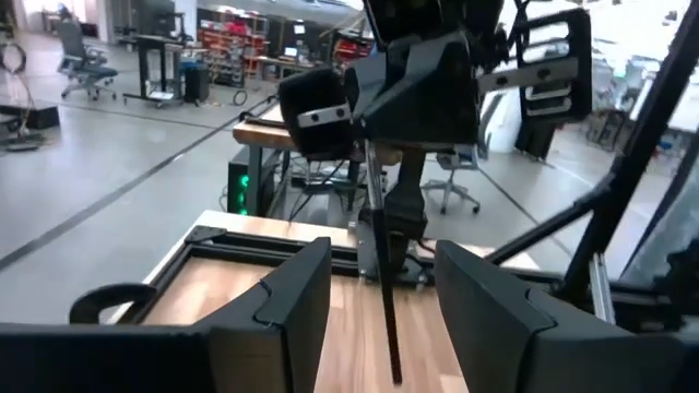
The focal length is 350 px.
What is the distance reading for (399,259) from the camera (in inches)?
25.54

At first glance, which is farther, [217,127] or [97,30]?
[97,30]

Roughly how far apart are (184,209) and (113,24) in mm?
4683

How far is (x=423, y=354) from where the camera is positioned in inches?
19.95

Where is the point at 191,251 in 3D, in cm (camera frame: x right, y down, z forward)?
(-28.5, 9.3, 62.7)

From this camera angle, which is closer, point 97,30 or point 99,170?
point 99,170

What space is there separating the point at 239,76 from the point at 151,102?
1.395 m

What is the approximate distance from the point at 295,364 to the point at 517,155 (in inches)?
231.56

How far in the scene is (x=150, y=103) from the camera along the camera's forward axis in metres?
5.247

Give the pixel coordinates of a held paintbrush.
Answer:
[383,289]

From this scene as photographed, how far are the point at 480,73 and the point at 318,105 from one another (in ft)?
0.356

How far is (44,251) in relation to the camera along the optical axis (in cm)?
188.3

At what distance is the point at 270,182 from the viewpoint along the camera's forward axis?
2172 mm

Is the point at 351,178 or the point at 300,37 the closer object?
the point at 351,178

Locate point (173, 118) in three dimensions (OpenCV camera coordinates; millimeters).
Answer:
(-2449, -1112, 4823)

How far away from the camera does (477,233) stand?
9.528 ft

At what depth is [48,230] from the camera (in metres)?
2.054

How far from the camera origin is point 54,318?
1.491 m
